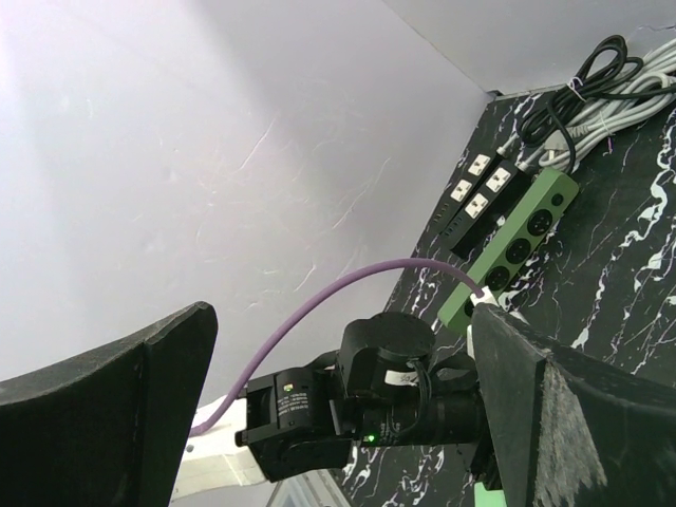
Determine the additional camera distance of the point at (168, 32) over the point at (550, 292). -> Approximately 5.0 inches
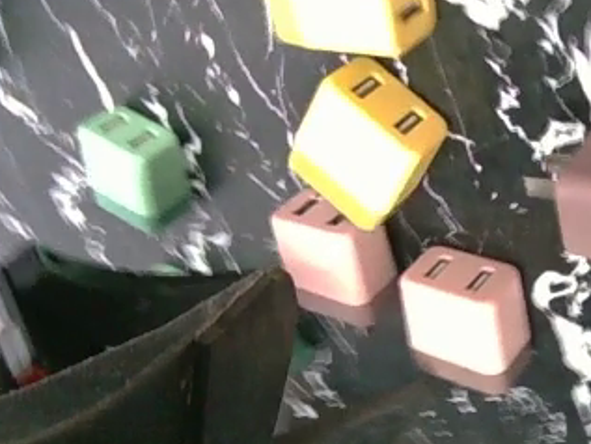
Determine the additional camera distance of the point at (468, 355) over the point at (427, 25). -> Approximately 1.9 inches
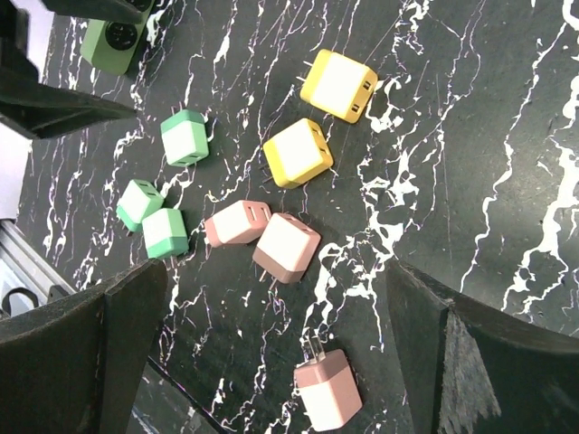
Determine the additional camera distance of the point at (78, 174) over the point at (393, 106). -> Approximately 10.1 inches
